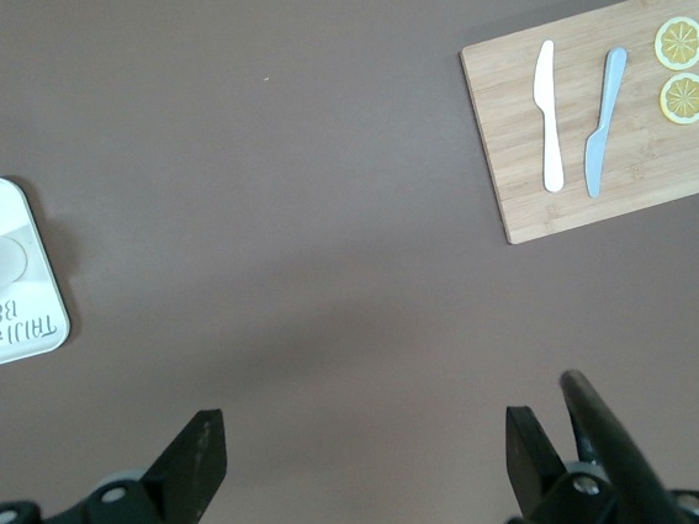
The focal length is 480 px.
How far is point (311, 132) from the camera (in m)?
0.569
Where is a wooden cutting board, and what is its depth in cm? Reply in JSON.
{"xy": [640, 190], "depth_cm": 56.6}
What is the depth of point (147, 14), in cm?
55.1
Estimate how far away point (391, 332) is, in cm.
59.8
